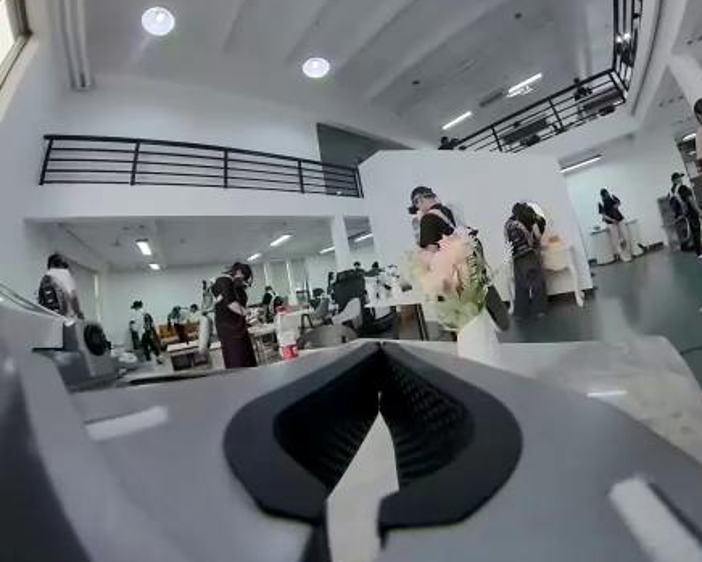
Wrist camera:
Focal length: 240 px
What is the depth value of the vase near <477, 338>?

0.3 m.

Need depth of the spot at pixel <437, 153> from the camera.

3.7 m.

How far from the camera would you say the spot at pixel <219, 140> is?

3.9 m.

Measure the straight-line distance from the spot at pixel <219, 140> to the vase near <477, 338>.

5.2 m.

